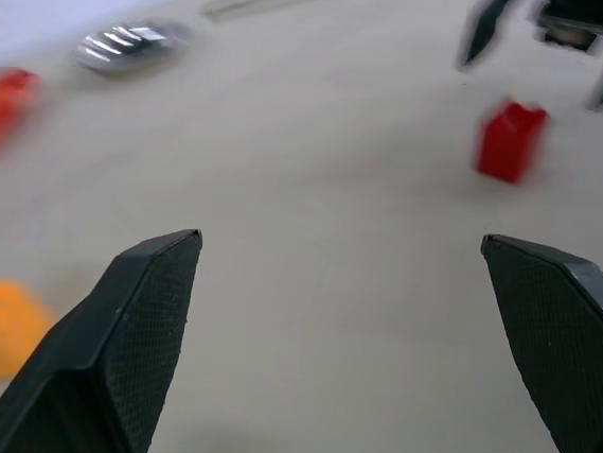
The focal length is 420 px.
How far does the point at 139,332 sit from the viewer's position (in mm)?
67

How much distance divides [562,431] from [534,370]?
1.1 cm

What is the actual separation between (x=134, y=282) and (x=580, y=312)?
0.073 meters

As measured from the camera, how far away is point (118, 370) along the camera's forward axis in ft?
0.202

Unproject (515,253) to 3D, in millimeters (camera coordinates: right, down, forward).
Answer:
(46, 6, 87)

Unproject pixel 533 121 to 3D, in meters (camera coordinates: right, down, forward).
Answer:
(0.141, -0.064, 0.247)

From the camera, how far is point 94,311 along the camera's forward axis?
0.064m

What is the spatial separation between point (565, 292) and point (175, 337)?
7.1cm

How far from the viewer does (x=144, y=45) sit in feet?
1.717

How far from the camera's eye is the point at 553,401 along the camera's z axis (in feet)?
0.233

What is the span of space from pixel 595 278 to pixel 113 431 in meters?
0.081

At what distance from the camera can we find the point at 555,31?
28.4 centimetres

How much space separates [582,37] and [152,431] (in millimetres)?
342

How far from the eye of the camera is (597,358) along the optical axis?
2.45 inches

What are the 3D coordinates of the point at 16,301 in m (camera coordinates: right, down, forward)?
(-0.135, 0.036, 0.200)

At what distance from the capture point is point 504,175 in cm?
25.9

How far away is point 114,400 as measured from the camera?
0.199 ft
